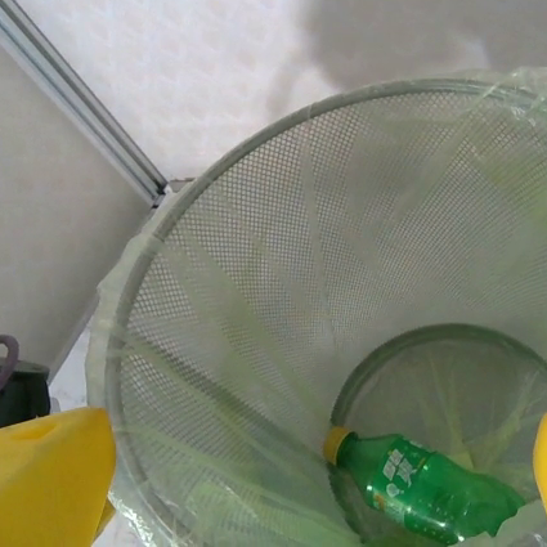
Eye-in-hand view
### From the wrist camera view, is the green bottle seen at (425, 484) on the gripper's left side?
No

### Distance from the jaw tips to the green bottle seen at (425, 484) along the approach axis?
19.4 centimetres

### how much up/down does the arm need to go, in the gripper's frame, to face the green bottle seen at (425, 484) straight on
Down 24.5 centimetres

